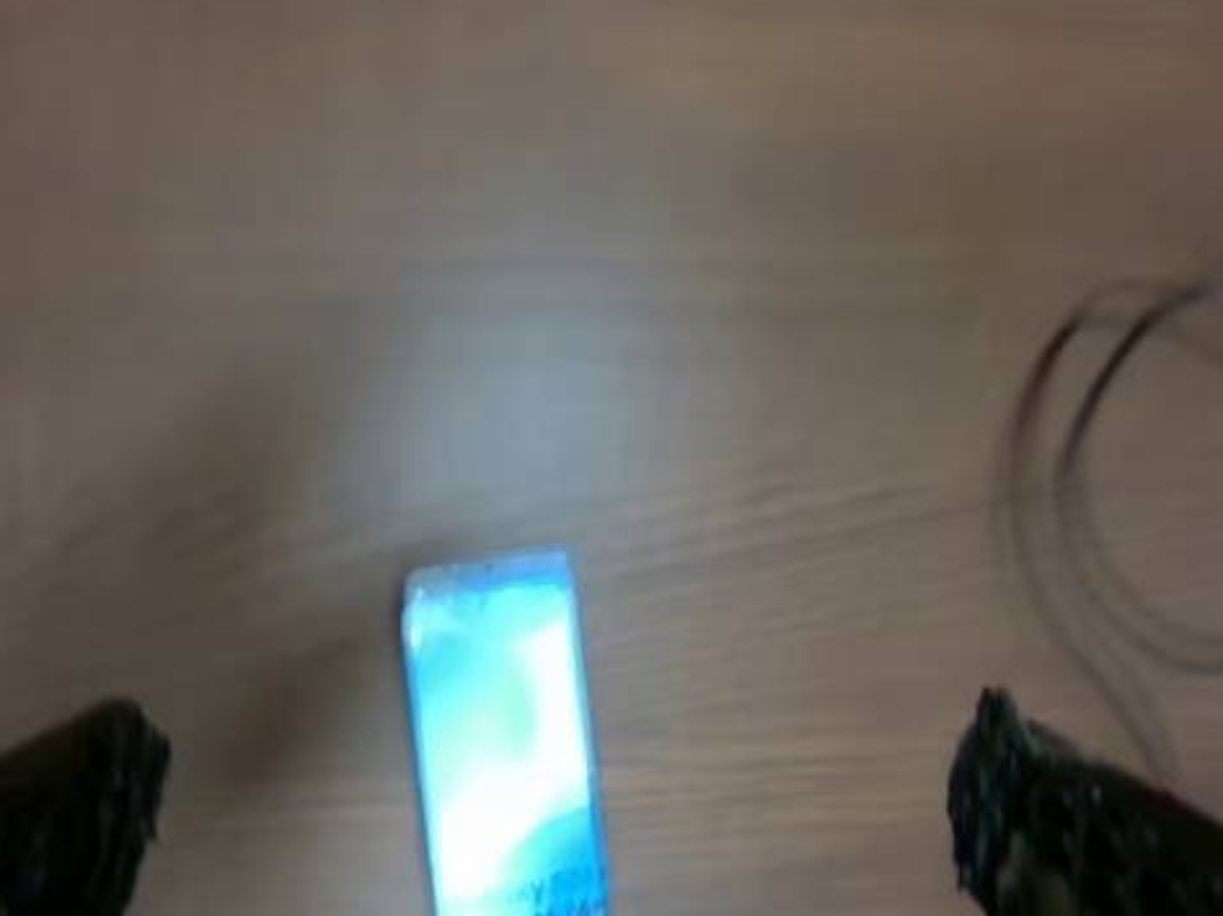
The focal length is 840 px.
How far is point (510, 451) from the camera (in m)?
0.373
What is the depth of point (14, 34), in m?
0.336
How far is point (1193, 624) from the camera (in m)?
0.455
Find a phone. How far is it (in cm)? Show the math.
Location: (489, 617)
Endpoints: (417, 749), (589, 728)
Size in the image = √((589 - 417)² + (749 - 728)²) = 173 px
True size ≈ 7.4 cm
Distance from the camera = focal length · true size / size in the image = 840 · 7.4 / 173 = 35.9 cm
